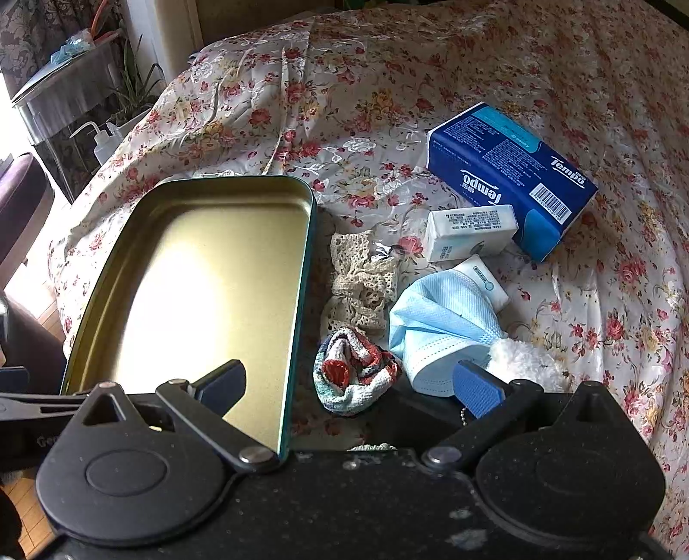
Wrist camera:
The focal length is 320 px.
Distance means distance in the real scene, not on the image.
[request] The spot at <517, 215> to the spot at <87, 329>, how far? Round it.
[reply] Straight line: 16 inches.
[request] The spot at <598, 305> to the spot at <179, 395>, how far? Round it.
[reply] Straight line: 13 inches.
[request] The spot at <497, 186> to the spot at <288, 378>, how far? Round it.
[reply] Straight line: 9 inches.
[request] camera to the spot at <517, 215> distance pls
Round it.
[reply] That's 10 inches.
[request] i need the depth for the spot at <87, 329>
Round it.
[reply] Depth: 9 inches.
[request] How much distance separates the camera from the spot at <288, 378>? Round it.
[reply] I'd say 8 inches.
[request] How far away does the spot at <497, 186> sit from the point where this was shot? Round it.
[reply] The spot at <497, 186> sits about 10 inches away.
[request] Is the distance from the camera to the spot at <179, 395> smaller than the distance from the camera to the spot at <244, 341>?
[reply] Yes
